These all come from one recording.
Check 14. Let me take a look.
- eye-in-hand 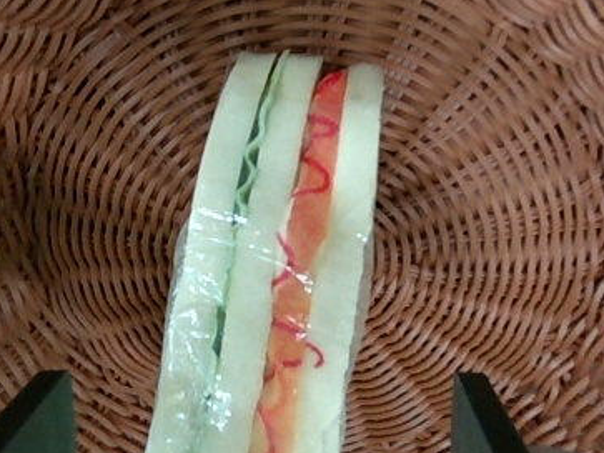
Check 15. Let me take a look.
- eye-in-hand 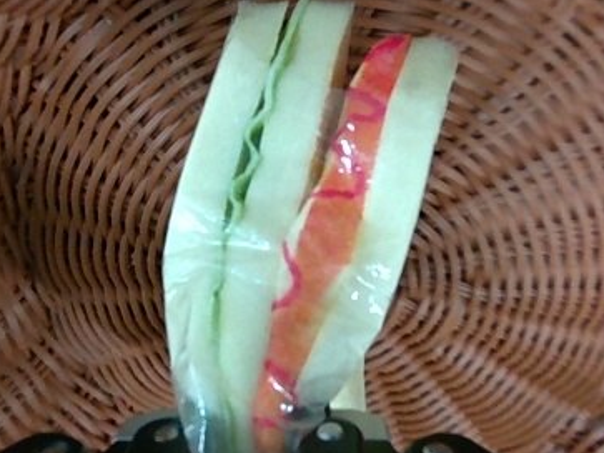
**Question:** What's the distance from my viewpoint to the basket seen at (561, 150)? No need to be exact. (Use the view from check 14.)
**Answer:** 9 inches.

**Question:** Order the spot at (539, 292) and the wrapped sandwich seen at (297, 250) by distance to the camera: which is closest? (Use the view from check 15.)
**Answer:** The wrapped sandwich seen at (297, 250).

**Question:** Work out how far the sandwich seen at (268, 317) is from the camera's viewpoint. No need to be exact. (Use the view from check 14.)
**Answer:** 7 inches.

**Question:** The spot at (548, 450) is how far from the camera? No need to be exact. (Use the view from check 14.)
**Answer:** 10 inches.

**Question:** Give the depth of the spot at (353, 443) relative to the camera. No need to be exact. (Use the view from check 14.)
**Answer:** 11 inches.

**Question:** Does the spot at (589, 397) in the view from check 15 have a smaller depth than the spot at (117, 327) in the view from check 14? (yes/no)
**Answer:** Yes.

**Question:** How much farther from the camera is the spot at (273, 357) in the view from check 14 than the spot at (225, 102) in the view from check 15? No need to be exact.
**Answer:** 1 inch.

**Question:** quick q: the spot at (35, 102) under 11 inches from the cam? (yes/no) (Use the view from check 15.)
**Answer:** Yes.

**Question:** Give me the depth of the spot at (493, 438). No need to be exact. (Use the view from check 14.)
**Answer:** 5 inches.

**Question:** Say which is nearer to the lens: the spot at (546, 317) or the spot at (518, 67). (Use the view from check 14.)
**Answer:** The spot at (518, 67).

